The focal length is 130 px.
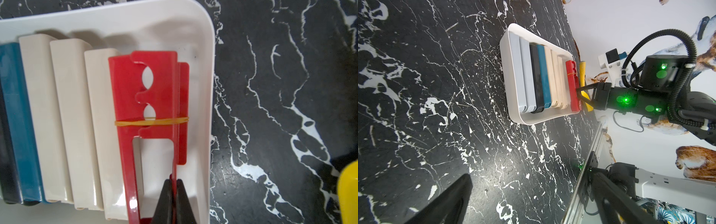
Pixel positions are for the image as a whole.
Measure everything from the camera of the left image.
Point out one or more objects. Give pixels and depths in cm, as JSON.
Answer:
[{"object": "red pruning pliers", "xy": [123, 85], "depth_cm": 7.4}]

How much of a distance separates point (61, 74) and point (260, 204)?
20.6 cm

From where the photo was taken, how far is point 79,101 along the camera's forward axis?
0.318 ft

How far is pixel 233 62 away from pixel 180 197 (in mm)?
110

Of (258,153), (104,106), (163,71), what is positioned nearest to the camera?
(163,71)

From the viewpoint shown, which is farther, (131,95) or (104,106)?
(104,106)

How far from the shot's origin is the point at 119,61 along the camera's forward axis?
72 mm

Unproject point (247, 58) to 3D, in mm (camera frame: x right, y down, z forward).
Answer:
(62, -45, 117)

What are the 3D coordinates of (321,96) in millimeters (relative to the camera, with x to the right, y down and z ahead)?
(121, -12, 113)

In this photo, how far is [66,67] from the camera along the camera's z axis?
0.311 feet

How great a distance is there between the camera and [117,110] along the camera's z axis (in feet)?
0.25

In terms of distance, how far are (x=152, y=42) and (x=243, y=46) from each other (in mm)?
84

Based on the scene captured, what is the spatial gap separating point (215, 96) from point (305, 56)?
0.259 feet

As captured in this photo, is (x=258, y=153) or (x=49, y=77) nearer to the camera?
(x=49, y=77)

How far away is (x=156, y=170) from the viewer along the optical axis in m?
0.13

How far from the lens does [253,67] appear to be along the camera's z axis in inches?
4.61

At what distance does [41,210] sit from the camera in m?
0.13

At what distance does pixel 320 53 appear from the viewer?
4.32 inches
